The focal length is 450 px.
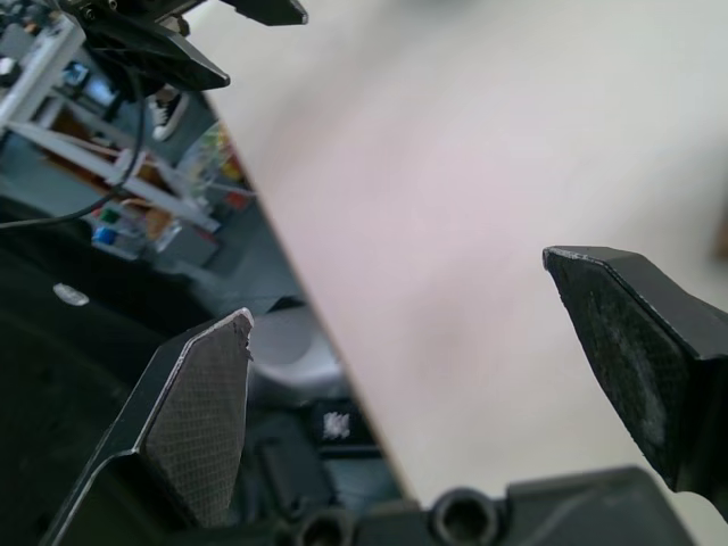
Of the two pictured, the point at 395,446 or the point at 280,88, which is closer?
the point at 395,446

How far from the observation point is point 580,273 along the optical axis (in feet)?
0.283

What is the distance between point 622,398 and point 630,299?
2.0cm

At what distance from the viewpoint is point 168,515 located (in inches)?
2.54

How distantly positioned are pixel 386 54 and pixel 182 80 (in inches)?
4.76

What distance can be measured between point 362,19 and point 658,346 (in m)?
0.293

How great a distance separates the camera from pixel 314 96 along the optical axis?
279 mm

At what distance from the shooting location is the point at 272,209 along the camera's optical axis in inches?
9.81

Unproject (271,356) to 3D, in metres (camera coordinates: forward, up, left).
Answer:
(0.383, -0.073, 0.084)

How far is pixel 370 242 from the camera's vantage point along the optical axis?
0.207 meters

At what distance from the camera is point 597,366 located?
86mm

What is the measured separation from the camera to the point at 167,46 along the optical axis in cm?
23.8

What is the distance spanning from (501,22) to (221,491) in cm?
24.6

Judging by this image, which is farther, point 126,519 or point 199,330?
point 199,330

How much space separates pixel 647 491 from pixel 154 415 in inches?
2.47

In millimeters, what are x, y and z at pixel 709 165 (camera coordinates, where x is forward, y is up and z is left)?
(153, 36, -116)

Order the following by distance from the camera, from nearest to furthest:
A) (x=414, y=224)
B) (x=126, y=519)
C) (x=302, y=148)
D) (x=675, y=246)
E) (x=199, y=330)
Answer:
(x=126, y=519), (x=199, y=330), (x=675, y=246), (x=414, y=224), (x=302, y=148)

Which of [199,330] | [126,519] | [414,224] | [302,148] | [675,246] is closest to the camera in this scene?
[126,519]

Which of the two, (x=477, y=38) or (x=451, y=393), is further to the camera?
(x=477, y=38)

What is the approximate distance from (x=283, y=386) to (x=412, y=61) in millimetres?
265

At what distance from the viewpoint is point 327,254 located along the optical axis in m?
0.216

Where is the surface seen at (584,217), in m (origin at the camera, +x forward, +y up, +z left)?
(0.163, 0.020, -0.078)

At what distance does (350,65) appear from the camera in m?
0.277
